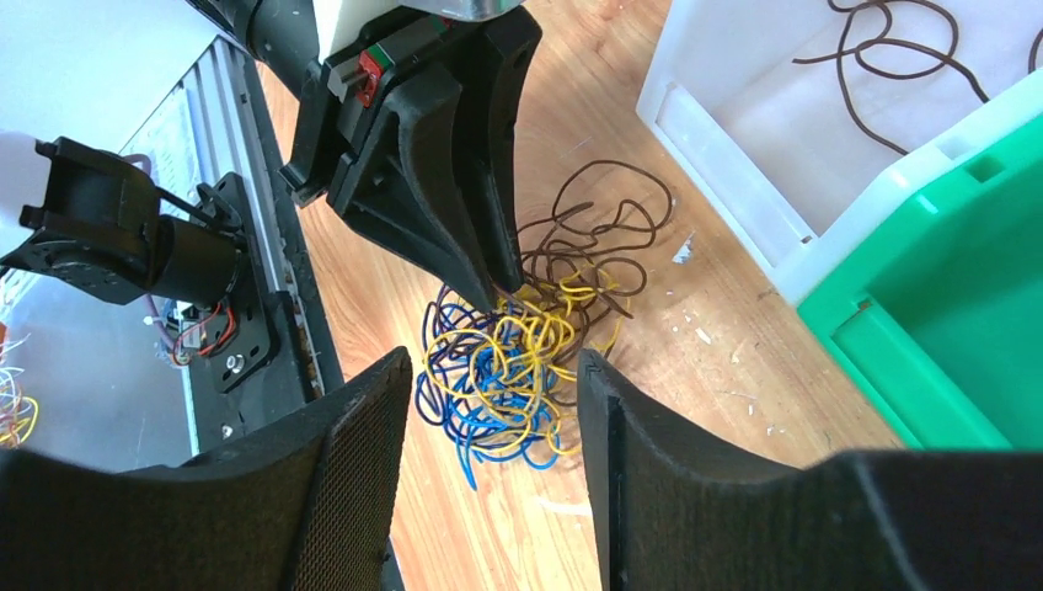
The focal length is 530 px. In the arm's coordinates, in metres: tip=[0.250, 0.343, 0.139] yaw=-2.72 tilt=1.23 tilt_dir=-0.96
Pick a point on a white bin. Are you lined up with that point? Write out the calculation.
White bin: at (802, 184)
Going straight down, the gripper lands at: (631, 405)
Gap right in the image ~ 0.088 m
Gap up in the image ~ 0.093 m
Image right, in the arm's axes = (cos(yaw), sin(yaw)) = (cos(-2.72), sin(-2.72)) = (-0.912, -0.409)
Image up, in the arm's axes = (-sin(yaw), cos(yaw)) = (0.409, -0.912)
Move = gap right * image right + gap up * image up = 0.088 * (-0.912, -0.409) + 0.093 * (0.409, -0.912) = (-0.042, -0.121) m
Target = tip + move = (0.250, 0.343) + (-0.042, -0.121) = (0.208, 0.222) m
Distance to move = sqrt((-0.042)**2 + (-0.121)**2) = 0.128 m
Lined up (within 0.02 m)? 0.128 >= 0.02, so no
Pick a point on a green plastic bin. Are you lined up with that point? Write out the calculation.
Green plastic bin: at (921, 314)
Going straight down, the gripper lands at: (631, 405)
Gap right in the image ~ 0.120 m
Gap up in the image ~ 0.027 m
Image right, in the arm's axes = (cos(yaw), sin(yaw)) = (cos(-2.72), sin(-2.72)) = (-0.912, -0.409)
Image up, in the arm's axes = (-sin(yaw), cos(yaw)) = (0.409, -0.912)
Move = gap right * image right + gap up * image up = 0.120 * (-0.912, -0.409) + 0.027 * (0.409, -0.912) = (-0.098, -0.074) m
Target = tip + move = (0.250, 0.343) + (-0.098, -0.074) = (0.152, 0.269) m
Distance to move = sqrt((-0.098)**2 + (-0.074)**2) = 0.123 m
Lined up (within 0.02 m)? 0.123 >= 0.02, so no
